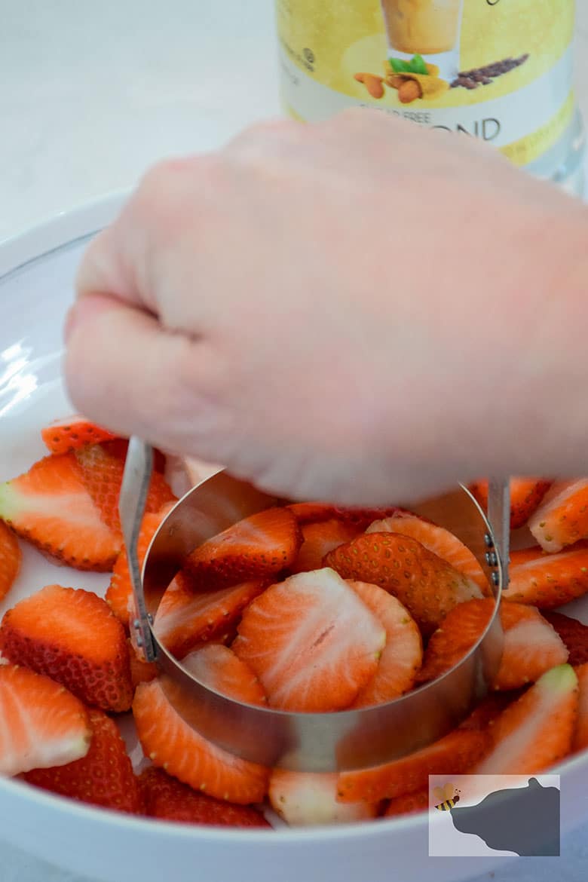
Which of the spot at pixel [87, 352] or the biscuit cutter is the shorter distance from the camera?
the spot at pixel [87, 352]
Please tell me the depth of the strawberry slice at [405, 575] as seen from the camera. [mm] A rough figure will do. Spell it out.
three hundred seventy-seven millimetres
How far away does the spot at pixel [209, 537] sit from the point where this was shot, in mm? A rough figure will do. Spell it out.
four hundred three millimetres
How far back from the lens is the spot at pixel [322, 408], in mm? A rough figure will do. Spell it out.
two hundred seventy-three millimetres
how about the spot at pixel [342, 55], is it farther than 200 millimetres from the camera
yes
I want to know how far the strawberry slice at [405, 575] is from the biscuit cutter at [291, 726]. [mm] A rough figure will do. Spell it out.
fifty millimetres
